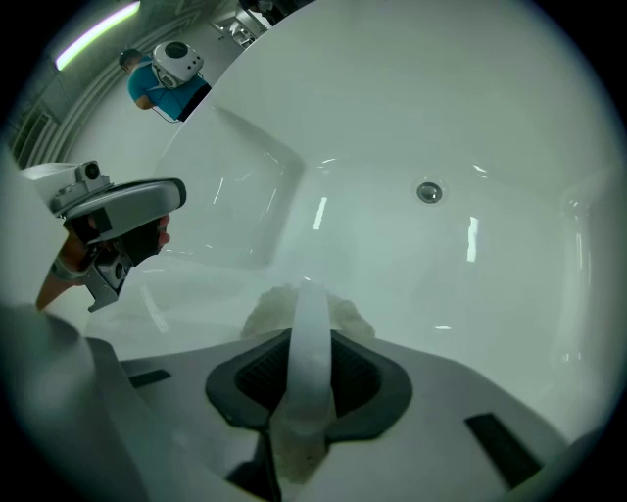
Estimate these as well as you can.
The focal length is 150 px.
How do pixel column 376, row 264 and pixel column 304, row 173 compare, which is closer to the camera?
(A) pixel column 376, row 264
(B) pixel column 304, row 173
(A)
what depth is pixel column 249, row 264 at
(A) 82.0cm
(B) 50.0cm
(B)
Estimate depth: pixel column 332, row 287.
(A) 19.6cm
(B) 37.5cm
(B)
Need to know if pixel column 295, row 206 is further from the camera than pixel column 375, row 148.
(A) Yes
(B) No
(A)
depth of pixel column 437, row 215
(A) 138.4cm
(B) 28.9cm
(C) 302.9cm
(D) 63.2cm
(B)
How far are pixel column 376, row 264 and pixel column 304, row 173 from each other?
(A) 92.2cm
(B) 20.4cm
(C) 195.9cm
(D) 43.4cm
(D)
